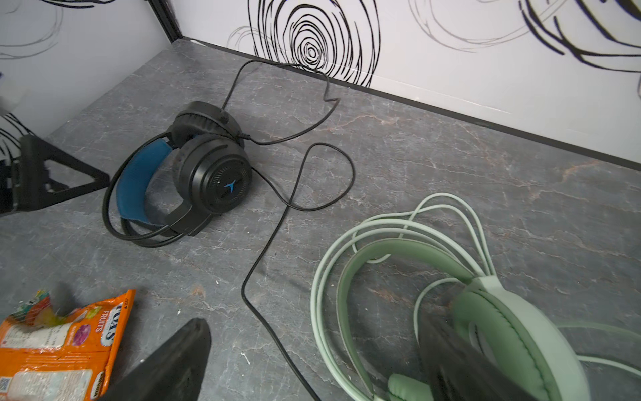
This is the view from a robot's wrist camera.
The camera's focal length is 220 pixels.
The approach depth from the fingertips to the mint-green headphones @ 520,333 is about 44 millimeters.
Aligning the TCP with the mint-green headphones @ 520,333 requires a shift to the right.
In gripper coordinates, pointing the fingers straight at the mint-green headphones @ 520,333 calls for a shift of 156 millimeters right and 71 millimeters down.
